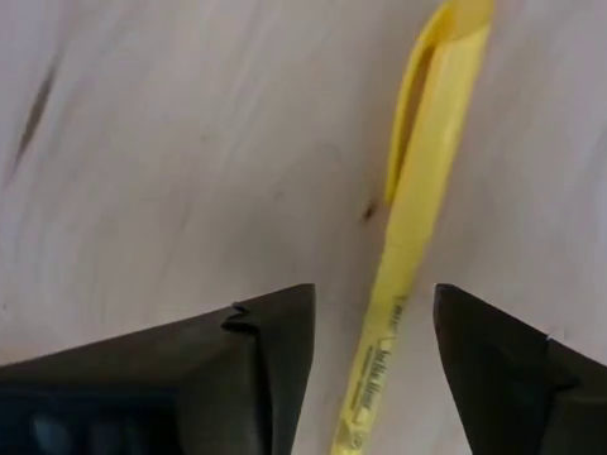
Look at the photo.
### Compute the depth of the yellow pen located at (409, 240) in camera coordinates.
10.4 cm

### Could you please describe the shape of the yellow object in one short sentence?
It is long and narrow, with a slim clip running along one side near its upper end.

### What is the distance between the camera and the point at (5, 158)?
10.7 cm

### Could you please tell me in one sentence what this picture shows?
A yellow pen with a clip and some dark printing lies on a pale, wood-like surface, with the two dark fingers of a gripper on either side of its lower part.

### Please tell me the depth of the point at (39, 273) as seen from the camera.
11.4 cm

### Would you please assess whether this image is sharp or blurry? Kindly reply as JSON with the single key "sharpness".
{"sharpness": "blurry"}

